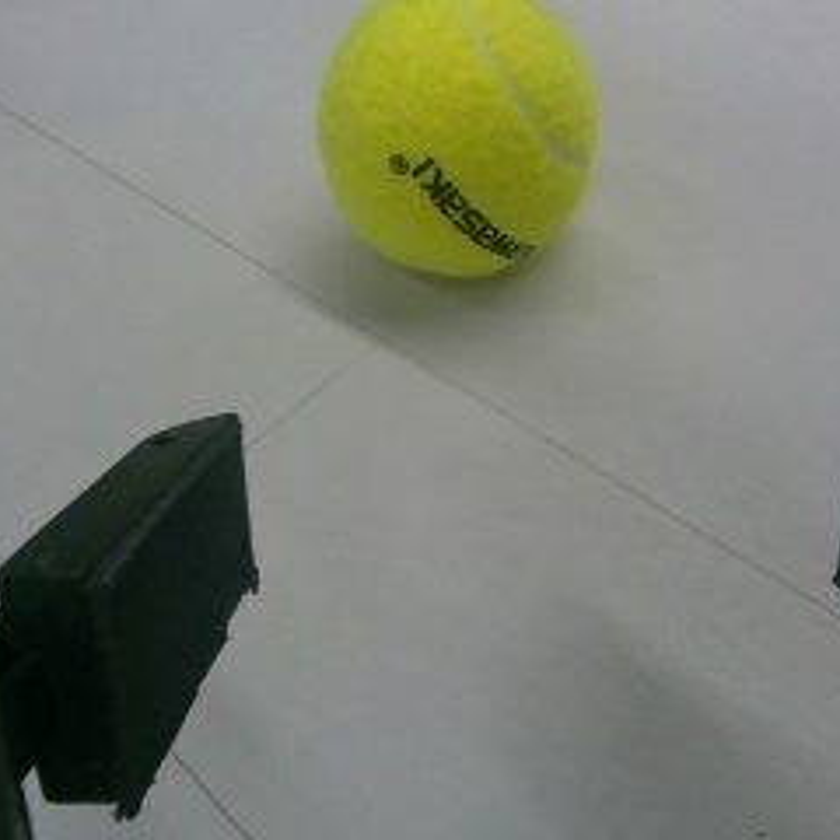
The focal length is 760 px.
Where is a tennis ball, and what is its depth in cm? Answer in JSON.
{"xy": [460, 131], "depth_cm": 15.4}
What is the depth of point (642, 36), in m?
0.286
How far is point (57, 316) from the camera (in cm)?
19.7
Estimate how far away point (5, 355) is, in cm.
18.9
